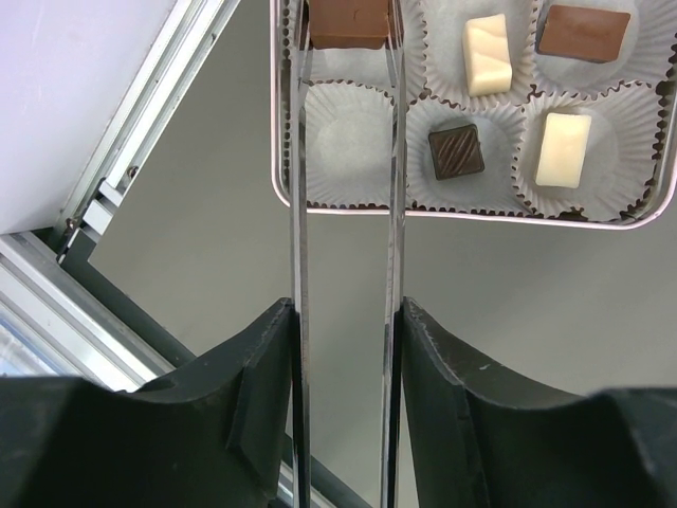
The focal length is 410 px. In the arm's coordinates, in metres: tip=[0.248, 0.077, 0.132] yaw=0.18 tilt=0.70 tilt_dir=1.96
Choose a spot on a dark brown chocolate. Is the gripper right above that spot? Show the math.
Dark brown chocolate: at (577, 32)
Going straight down, the gripper lands at: (380, 250)
Offset right in the picture ≈ 0.096 m
Offset up in the picture ≈ 0.115 m
Picture right, in the arm's axes = (cos(yaw), sin(yaw)) = (cos(0.18), sin(0.18)) = (0.984, 0.179)
Picture up, in the arm's axes = (-sin(yaw), cos(yaw)) = (-0.179, 0.984)
Move = offset right · picture right + offset up · picture up = 0.096 · (0.984, 0.179) + 0.115 · (-0.179, 0.984) = (0.074, 0.130) m
Goal = tip + move = (0.248, 0.077) + (0.074, 0.130) = (0.322, 0.207) m
Distance to move = √(0.074² + 0.130²) = 0.150 m
Lined up (within 0.02 m)? 0.150 ≥ 0.02, so no
